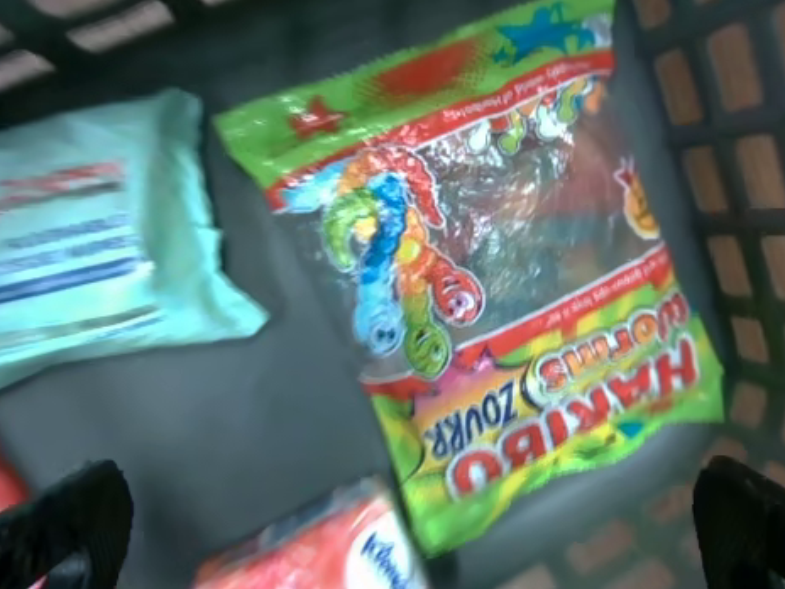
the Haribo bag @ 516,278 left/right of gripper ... right
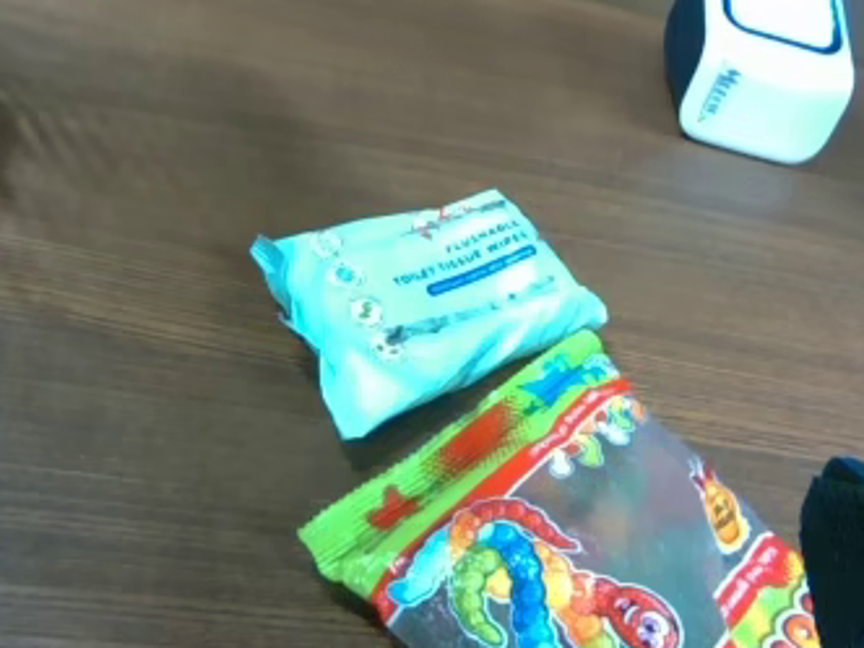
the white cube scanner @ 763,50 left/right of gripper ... right
